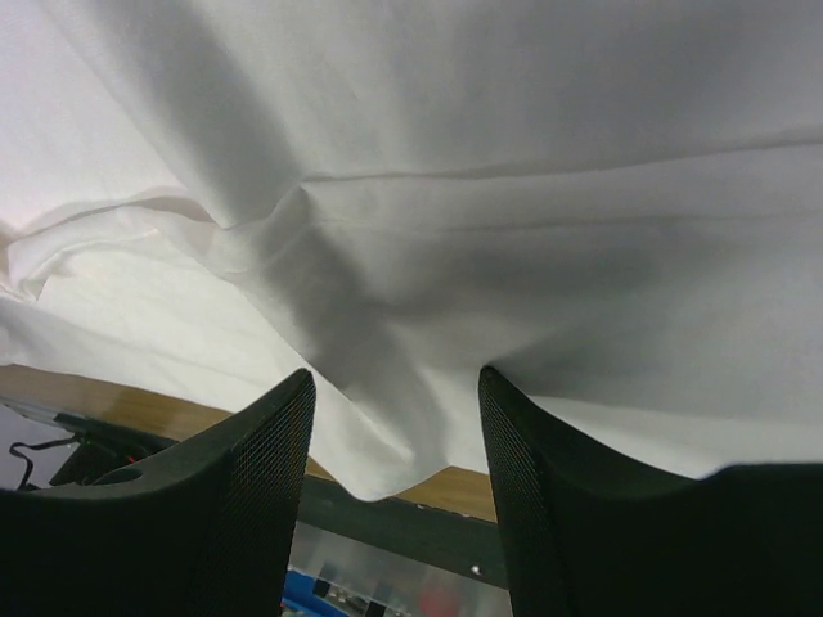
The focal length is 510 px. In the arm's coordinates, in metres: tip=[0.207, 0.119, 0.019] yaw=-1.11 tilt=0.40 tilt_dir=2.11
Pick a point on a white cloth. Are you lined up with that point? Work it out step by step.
White cloth: pixel (395, 196)
Spot straight below the gripper: (404, 358)
Offset right in the image: about 0.000 m
Offset up in the image: about 0.060 m
Image right, in the arm's axes = (cos(yaw), sin(yaw)) = (cos(-1.11), sin(-1.11)) = (0.445, -0.896)
Image up, in the arm's axes = (-sin(yaw), cos(yaw)) = (0.896, 0.445)
Move = offset right * image right + offset up * image up = 0.000 * (0.445, -0.896) + 0.060 * (0.896, 0.445) = (0.054, 0.027) m
Target = tip + move = (0.207, 0.119) + (0.054, 0.027) = (0.261, 0.146) m
Length of the move = sqrt(0.054^2 + 0.027^2) = 0.060 m
Lined up (within 0.02 m)? 0.060 >= 0.02, so no
